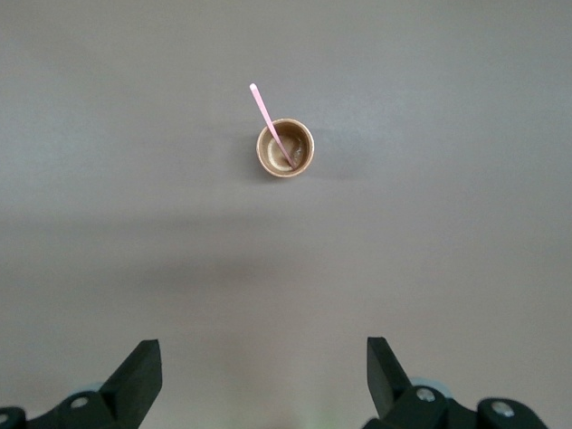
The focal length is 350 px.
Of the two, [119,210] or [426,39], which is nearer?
[426,39]

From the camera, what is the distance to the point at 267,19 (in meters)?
0.577

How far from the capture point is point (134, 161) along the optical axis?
0.616m

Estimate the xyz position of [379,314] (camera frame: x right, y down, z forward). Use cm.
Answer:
(17.5, 18.7, 65.1)

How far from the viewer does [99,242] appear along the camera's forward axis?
0.638 metres

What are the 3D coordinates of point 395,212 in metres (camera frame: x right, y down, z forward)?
(0.196, -0.004, 0.622)

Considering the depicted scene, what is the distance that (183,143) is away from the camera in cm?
61.0

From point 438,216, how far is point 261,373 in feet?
1.456

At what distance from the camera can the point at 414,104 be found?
0.594 meters

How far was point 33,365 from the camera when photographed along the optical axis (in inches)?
26.63

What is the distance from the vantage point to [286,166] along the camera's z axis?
60.1 centimetres

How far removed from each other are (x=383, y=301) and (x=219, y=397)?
37.0 centimetres

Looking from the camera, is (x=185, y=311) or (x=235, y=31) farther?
(x=185, y=311)

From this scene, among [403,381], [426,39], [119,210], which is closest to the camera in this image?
[403,381]

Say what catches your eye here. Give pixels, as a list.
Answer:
- chopstick (264,113)
- wooden cup (305,154)

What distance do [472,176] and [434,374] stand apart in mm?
381

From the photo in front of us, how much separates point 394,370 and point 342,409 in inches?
25.90

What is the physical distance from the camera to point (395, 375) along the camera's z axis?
116 mm
